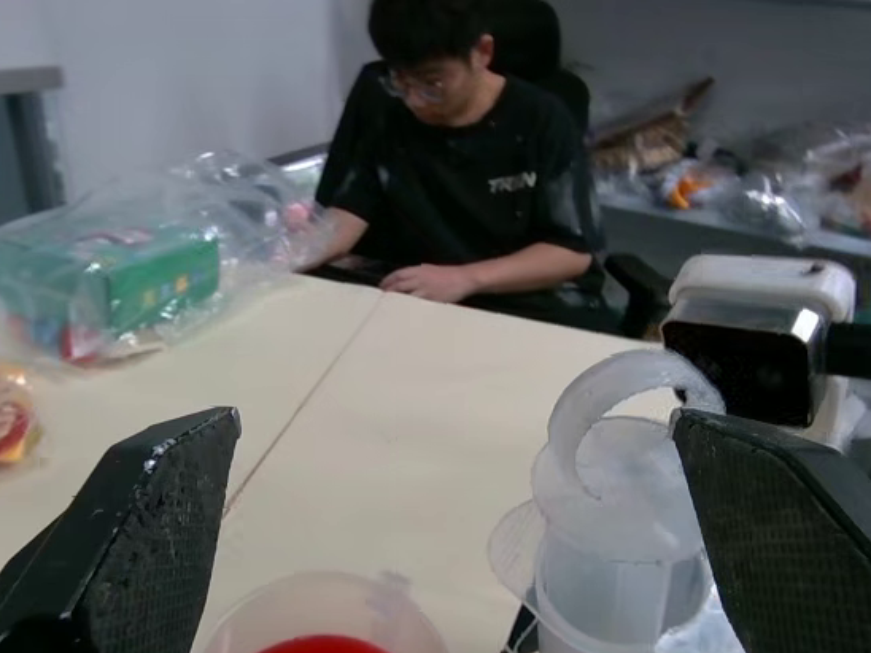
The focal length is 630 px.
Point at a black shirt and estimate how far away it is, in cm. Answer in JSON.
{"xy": [496, 186], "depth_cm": 107.5}
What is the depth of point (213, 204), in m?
0.647
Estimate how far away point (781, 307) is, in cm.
16.8
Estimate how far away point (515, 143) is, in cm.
105.0
